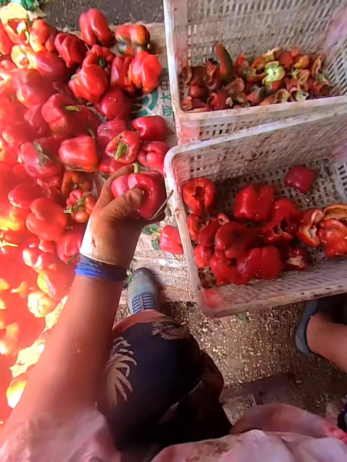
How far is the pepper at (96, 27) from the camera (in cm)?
81.2
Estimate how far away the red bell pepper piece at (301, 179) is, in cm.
74.3
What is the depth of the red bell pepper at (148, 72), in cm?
78.7
